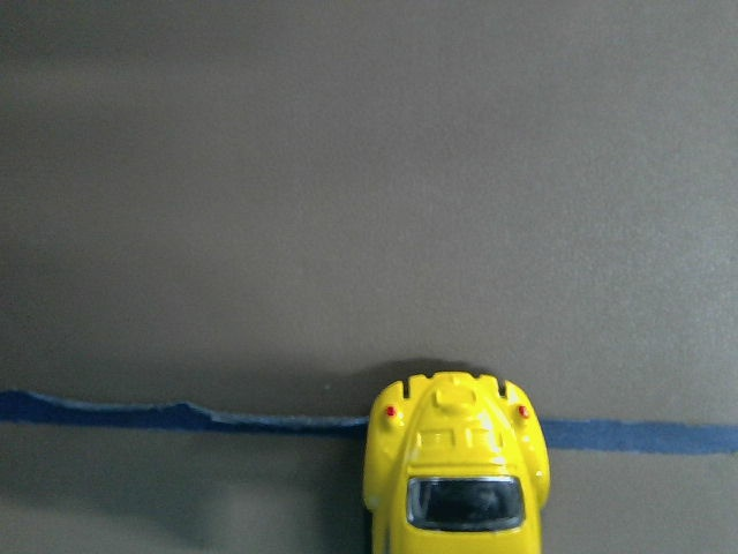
[INFO] point (x=151, y=418) distance from lens: 154 mm
[INFO] point (x=91, y=372) distance from viewpoint: 151 mm
[INFO] front-most of point (x=437, y=508), point (x=537, y=262): point (x=437, y=508)
[INFO] point (x=225, y=257) depth estimate: 144 mm
[INFO] point (x=437, y=508)–point (x=348, y=57) distance: 109 mm
[INFO] distance camera to point (x=348, y=57): 134 mm
[INFO] viewer distance to point (x=518, y=391): 138 mm
